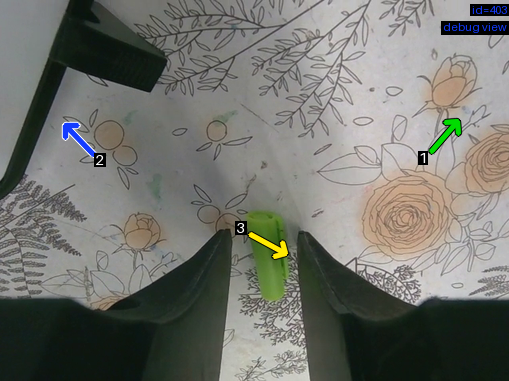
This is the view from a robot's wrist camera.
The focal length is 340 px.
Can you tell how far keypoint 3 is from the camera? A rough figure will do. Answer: Depth: 15 centimetres.
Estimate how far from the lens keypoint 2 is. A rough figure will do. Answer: The depth is 14 centimetres.
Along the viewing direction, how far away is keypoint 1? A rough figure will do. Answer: Keypoint 1 sits about 13 centimetres away.
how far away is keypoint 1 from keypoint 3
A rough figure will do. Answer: roughly 9 centimetres
